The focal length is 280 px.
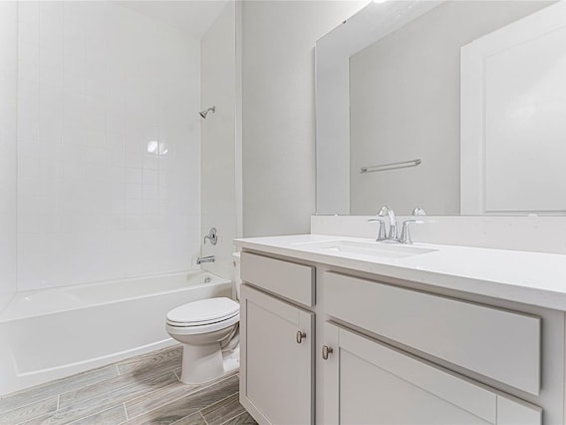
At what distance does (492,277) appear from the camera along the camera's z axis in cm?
54

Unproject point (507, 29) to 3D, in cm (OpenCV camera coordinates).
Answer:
(75, -61, 95)

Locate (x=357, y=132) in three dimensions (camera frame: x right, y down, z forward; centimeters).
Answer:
(38, -41, 145)

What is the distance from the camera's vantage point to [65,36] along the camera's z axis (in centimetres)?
218

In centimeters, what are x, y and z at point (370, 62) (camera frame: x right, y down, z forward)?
(43, -74, 139)

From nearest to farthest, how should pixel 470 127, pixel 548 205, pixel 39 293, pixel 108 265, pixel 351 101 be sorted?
pixel 548 205 → pixel 470 127 → pixel 351 101 → pixel 39 293 → pixel 108 265

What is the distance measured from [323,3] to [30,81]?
2.14 meters

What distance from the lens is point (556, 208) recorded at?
0.85m

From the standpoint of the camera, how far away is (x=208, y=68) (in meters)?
2.72

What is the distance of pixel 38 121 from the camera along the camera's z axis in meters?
2.07

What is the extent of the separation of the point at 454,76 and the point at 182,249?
2485 millimetres

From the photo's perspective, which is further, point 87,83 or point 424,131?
point 87,83

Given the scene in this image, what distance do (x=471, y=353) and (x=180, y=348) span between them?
1.98m

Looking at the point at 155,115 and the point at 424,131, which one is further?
the point at 155,115

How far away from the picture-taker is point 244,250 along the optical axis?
4.22ft

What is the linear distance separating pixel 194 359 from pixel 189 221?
1455 mm

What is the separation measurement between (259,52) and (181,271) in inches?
79.9

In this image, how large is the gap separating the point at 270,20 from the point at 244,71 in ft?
1.38

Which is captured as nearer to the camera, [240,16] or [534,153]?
[534,153]

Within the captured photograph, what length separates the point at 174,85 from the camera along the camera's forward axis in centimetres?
271

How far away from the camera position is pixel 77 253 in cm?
221

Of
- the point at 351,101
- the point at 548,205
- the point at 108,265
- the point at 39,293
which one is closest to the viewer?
the point at 548,205

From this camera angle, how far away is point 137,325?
192 centimetres
